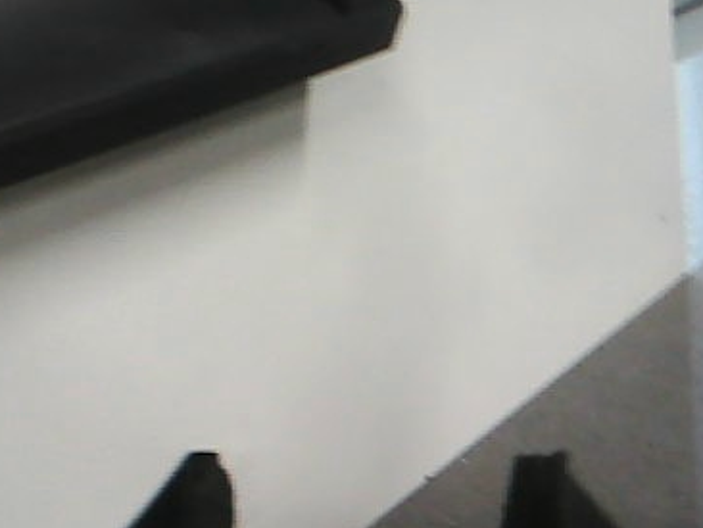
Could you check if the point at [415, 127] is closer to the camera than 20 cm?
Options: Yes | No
No
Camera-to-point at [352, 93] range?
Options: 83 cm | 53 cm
53 cm
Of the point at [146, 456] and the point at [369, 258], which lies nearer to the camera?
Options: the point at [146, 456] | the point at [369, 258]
the point at [146, 456]
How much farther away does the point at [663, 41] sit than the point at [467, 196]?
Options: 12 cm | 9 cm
12 cm
